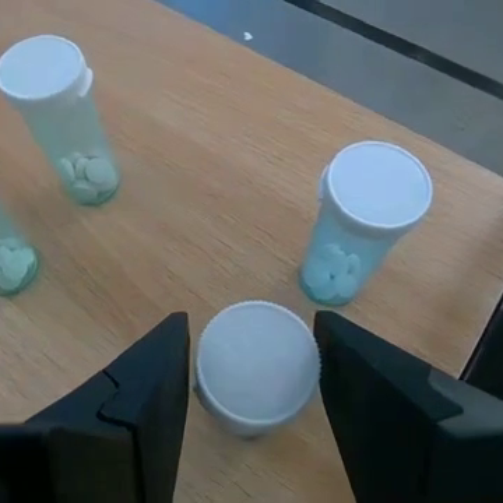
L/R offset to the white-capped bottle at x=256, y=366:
Left by 2 millimeters
